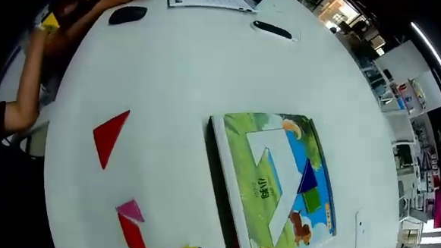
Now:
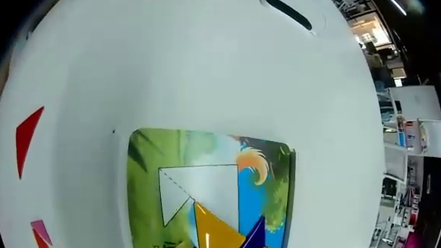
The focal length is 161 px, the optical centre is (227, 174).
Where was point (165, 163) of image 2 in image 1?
[248, 130]
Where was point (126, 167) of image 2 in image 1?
[226, 134]
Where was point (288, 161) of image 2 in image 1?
[310, 125]
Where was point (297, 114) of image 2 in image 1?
[304, 100]
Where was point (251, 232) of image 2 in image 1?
[304, 170]
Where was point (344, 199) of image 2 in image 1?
[359, 156]
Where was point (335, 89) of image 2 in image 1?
[323, 77]
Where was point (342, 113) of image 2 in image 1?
[334, 93]
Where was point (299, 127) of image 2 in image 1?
[308, 108]
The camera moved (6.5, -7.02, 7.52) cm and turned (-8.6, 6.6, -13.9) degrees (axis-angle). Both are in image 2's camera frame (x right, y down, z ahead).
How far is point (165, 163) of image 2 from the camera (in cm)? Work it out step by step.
Same point in image 1: (248, 130)
Lens distortion: small
Without the rotation = (248, 130) rotated by (8.6, -6.6, 13.9) degrees = (243, 108)
Parallax in x = 243 - 165 = 78 px
Pixels from centre = 243 - 227 = 16 px
Depth = (focal length · move right - pixels from centre · move ahead) / parallax = (161 · 6.5 - 16 · 7.52) / 78 = (1046.5 - 120.32) / 78 = 926.18 / 78 = 11.9 cm
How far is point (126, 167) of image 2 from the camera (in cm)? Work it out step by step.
Same point in image 1: (226, 134)
Lens distortion: too large to triangulate
Depth ≈ 9.8 cm
